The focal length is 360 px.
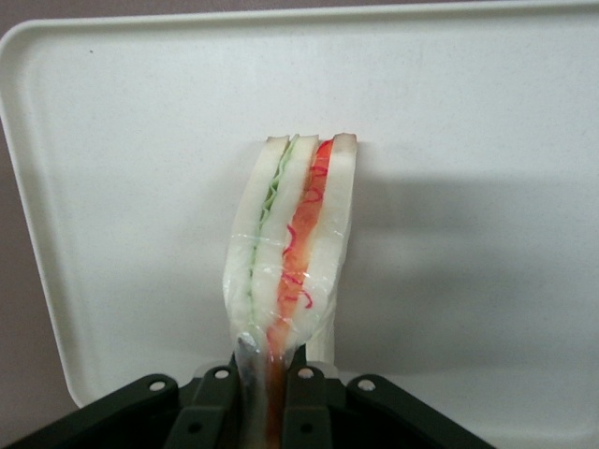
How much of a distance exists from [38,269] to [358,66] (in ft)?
0.783

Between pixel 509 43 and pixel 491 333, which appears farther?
pixel 491 333

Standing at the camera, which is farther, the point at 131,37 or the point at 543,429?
the point at 543,429

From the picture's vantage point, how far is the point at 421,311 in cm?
22.5

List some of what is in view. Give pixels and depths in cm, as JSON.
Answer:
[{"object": "sandwich", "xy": [291, 248], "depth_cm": 15.7}, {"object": "tray", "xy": [469, 139], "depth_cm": 19.3}]

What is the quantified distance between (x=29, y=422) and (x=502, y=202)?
380 mm

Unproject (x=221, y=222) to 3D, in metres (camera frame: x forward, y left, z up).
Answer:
(0.221, 0.049, 0.004)

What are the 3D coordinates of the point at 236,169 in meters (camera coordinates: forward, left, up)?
(0.211, 0.038, 0.035)

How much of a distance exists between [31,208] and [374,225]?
8.51 inches

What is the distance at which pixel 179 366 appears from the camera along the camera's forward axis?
25.6 centimetres

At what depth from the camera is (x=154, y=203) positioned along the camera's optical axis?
222mm

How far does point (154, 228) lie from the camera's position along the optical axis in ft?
0.745

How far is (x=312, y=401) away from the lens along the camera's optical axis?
0.101 m

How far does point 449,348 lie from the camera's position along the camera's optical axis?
230mm

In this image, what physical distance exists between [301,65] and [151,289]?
169 millimetres

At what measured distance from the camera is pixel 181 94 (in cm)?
20.2

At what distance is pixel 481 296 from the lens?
0.218 metres

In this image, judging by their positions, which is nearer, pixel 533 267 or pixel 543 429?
pixel 533 267
